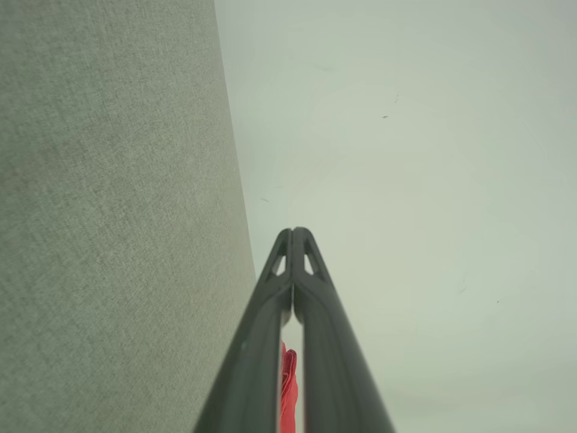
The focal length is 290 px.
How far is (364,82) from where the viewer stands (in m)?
0.427

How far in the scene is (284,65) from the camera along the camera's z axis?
0.436 metres

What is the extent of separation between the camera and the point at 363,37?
16.18 inches

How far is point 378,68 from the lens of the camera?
1.381ft

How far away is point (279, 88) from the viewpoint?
0.451m

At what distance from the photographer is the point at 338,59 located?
0.420 meters
